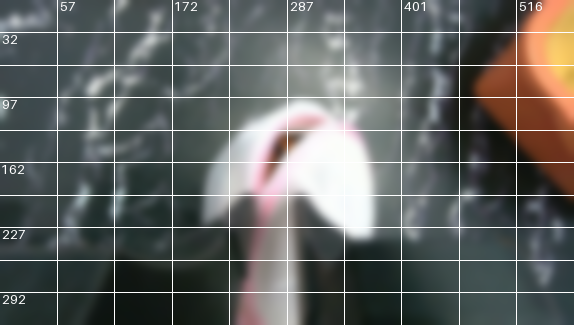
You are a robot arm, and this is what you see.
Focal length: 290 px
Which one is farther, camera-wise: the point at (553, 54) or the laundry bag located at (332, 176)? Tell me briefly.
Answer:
The point at (553, 54), by depth.
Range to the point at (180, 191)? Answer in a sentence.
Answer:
The camera is 293 mm from the point at (180, 191).
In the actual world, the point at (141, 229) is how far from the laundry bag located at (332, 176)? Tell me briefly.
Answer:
Just about 201 mm.
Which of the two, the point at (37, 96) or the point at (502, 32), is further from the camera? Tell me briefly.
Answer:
The point at (502, 32).
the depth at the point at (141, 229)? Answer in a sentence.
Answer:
The camera is 286 mm from the point at (141, 229).
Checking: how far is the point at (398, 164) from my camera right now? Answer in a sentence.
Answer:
I'd say 321 mm.
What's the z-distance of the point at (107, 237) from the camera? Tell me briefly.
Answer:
Approximately 281 mm.
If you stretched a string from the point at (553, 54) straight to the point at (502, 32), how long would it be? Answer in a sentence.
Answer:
It's about 66 mm.
